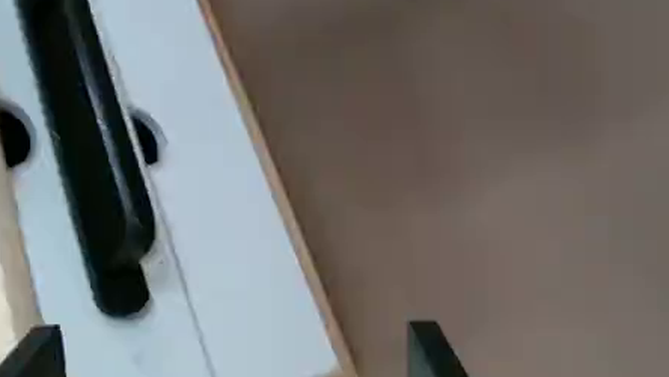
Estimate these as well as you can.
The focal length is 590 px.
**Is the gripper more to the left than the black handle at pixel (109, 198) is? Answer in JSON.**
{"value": false}

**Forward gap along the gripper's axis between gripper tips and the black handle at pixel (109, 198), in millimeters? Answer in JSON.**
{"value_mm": 120}

